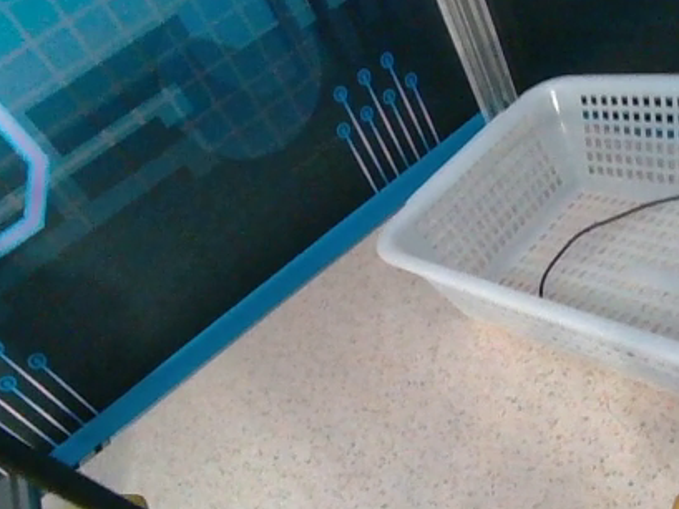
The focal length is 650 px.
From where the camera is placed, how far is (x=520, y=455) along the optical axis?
44.3 centimetres

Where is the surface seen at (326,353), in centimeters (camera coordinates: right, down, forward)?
(-1.2, 9.7, 63.2)

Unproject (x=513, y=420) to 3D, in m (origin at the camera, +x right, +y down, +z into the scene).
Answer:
(0.129, 0.123, 0.468)

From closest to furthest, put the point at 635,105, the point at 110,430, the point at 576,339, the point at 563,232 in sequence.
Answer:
the point at 576,339 → the point at 635,105 → the point at 563,232 → the point at 110,430

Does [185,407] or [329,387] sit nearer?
[329,387]

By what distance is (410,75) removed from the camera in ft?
2.68

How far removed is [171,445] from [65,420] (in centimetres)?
18.0

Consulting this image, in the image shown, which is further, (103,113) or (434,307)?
(103,113)

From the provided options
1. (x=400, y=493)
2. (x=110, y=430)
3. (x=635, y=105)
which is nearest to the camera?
(x=400, y=493)

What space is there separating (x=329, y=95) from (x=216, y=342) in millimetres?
316

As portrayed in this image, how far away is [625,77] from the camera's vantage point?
0.55 meters

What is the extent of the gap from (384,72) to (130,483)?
536mm

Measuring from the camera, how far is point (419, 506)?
45.2cm

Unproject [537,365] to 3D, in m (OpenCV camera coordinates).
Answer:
(0.156, 0.088, 0.497)

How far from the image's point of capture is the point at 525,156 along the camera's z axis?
60.6 centimetres

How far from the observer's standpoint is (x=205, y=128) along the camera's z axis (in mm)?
720

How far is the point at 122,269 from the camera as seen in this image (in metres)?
0.72

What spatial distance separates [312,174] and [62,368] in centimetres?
35.5

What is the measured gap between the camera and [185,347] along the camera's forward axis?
0.78 metres

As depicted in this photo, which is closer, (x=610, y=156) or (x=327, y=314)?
(x=610, y=156)

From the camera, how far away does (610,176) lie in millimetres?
605

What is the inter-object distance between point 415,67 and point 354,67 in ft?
0.28

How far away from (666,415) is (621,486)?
0.06 meters
